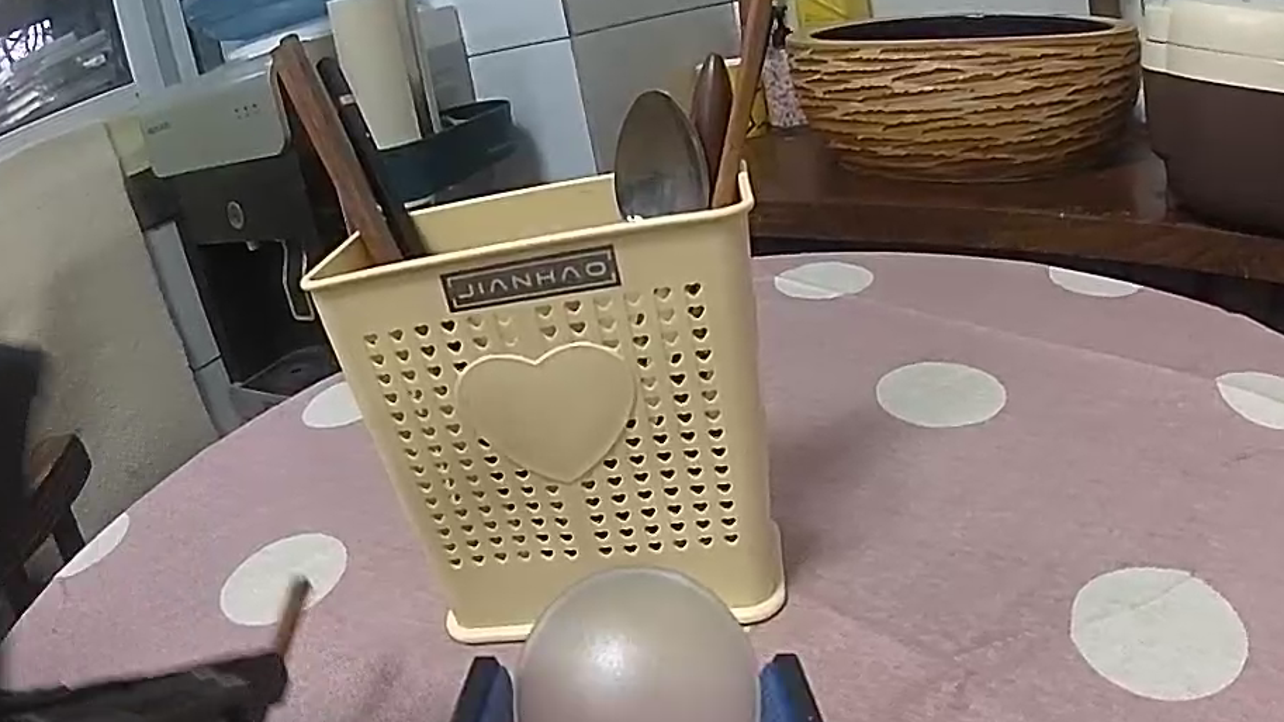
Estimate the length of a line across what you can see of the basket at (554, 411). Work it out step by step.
Physical size ~ 13.0 cm
Opposite edges: (365, 424), (758, 392)
Apparent size = sqrt((758 - 365)**2 + (424 - 392)**2) = 394 px
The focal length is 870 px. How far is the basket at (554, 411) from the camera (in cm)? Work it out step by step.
Distance from the camera = focal length * physical size / apparent size = 870 * 13.0 / 394 = 28.7 cm
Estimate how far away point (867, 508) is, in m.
0.358
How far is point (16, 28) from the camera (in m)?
0.824
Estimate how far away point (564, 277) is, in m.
0.246
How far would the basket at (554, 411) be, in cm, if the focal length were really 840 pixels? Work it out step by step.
Distance from the camera = focal length * physical size / apparent size = 840 * 13.0 / 394 = 27.7 cm
